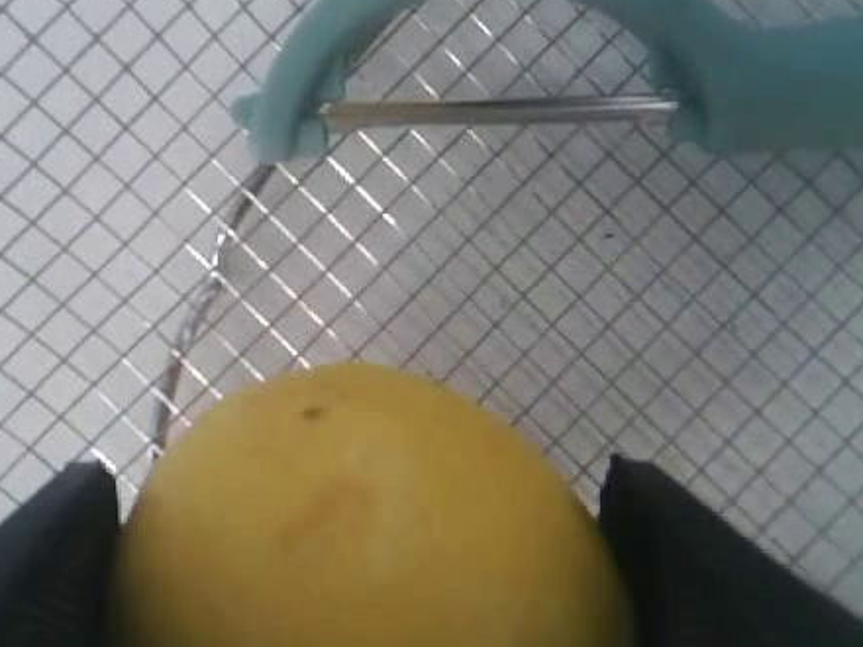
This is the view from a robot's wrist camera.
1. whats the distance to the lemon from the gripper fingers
~3.4 cm.
